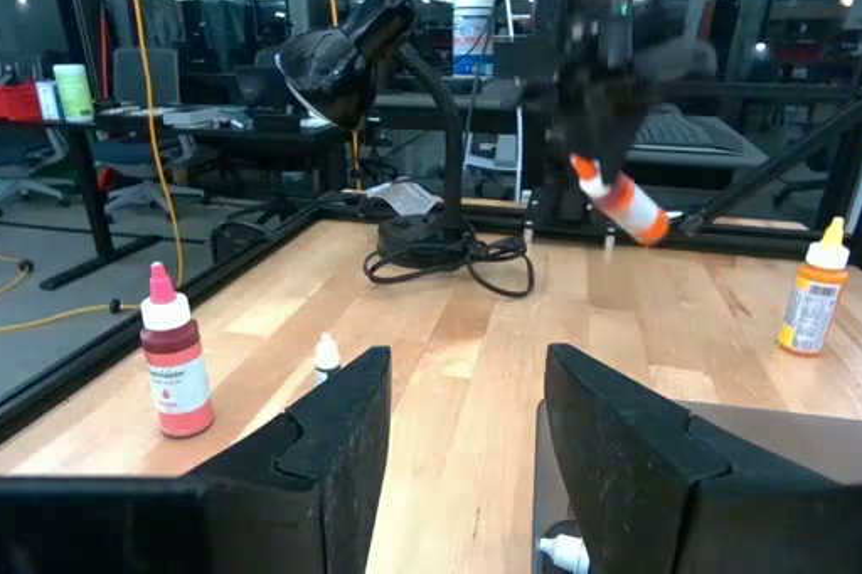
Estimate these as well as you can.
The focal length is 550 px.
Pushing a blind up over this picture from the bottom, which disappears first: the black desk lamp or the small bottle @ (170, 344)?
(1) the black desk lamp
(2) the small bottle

2

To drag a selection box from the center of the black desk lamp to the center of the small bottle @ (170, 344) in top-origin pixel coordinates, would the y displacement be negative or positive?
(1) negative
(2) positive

2

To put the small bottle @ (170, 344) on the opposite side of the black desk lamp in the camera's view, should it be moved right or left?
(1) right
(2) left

1

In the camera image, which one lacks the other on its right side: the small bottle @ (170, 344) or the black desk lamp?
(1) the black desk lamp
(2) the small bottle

1

